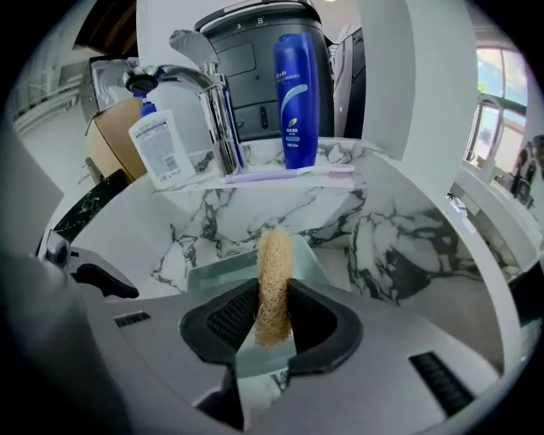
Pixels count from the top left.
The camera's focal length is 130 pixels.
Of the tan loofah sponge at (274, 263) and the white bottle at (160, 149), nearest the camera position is the tan loofah sponge.
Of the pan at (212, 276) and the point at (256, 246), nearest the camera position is the pan at (212, 276).
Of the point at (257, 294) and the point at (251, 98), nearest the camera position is the point at (257, 294).
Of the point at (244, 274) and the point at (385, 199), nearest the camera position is the point at (385, 199).
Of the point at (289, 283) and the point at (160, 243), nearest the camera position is the point at (289, 283).
